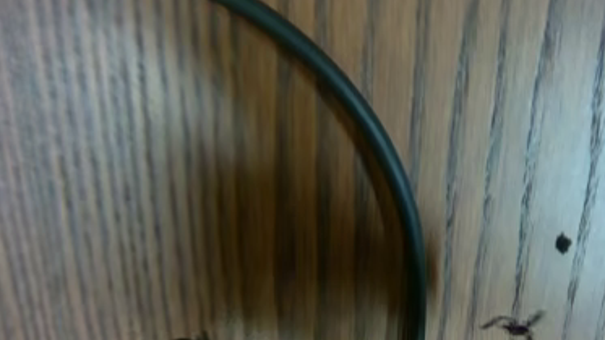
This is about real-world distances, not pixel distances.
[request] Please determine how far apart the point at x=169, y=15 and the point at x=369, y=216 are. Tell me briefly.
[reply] Around 52 mm, point to point.
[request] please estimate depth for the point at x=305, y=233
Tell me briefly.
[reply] About 107 mm from the camera.
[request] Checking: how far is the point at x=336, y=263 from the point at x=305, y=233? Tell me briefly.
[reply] About 9 mm, straight-line.
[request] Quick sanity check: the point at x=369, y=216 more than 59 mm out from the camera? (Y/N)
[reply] Y
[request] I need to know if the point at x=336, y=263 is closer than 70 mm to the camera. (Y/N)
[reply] N
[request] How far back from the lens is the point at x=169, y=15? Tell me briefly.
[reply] Close to 95 mm.
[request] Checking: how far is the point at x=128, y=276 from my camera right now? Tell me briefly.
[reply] 111 mm or so.
